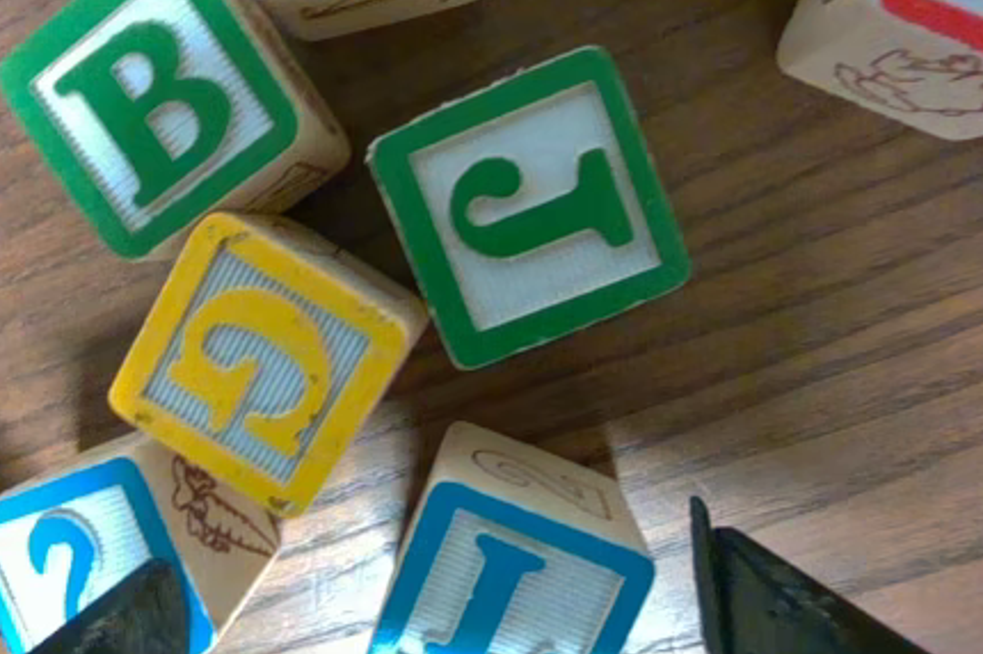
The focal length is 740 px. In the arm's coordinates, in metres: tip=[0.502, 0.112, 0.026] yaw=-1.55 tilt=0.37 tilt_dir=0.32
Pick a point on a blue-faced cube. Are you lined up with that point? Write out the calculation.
Blue-faced cube: at (526, 570)
Going straight down, the gripper lands at: (419, 613)
Error right in the picture ≈ 0.014 m
Error up in the picture ≈ 0.007 m
Picture right, in the arm's axes = (cos(yaw), sin(yaw)) = (cos(-1.55), sin(-1.55)) = (0.021, -1.000)
Picture up, in the arm's axes = (-sin(yaw), cos(yaw)) = (1.000, 0.021)
Move = error right * picture right + error up * picture up = 0.014 * (0.021, -1.000) + 0.007 * (1.000, 0.021) = (0.007, -0.014) m
Target = tip + move = (0.502, 0.112) + (0.007, -0.014) = (0.509, 0.098) m
Length of the move = sqrt(0.007^2 + (-0.014)^2) = 0.016 m
Lined up (within 0.02 m)? 0.016 < 0.02, so yes
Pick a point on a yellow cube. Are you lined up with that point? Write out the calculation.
Yellow cube: at (282, 330)
Going straight down, the gripper lands at: (419, 613)
Error right in the picture ≈ -0.016 m
Error up in the picture ≈ 0.036 m
Picture right, in the arm's axes = (cos(yaw), sin(yaw)) = (cos(-1.55), sin(-1.55)) = (0.021, -1.000)
Picture up, in the arm's axes = (-sin(yaw), cos(yaw)) = (1.000, 0.021)
Move = error right * picture right + error up * picture up = -0.016 * (0.021, -1.000) + 0.036 * (1.000, 0.021) = (0.036, 0.017) m
Target = tip + move = (0.502, 0.112) + (0.036, 0.017) = (0.538, 0.129) m
Length of the move = sqrt(0.036^2 + 0.017^2) = 0.040 m
Lined up (within 0.02 m)? 0.040 >= 0.02, so no
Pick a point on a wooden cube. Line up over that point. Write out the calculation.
Wooden cube: at (515, 174)
Going straight down, the gripper lands at: (419, 613)
Error right in the picture ≈ 0.012 m
Error up in the picture ≈ 0.055 m
Picture right, in the arm's axes = (cos(yaw), sin(yaw)) = (cos(-1.55), sin(-1.55)) = (0.021, -1.000)
Picture up, in the arm's axes = (-sin(yaw), cos(yaw)) = (1.000, 0.021)
Move = error right * picture right + error up * picture up = 0.012 * (0.021, -1.000) + 0.055 * (1.000, 0.021) = (0.055, -0.011) m
Target = tip + move = (0.502, 0.112) + (0.055, -0.011) = (0.557, 0.101) m
Length of the move = sqrt(0.055^2 + (-0.011)^2) = 0.056 m
Lined up before moving (within 0.02 m)? 0.056 >= 0.02, so no
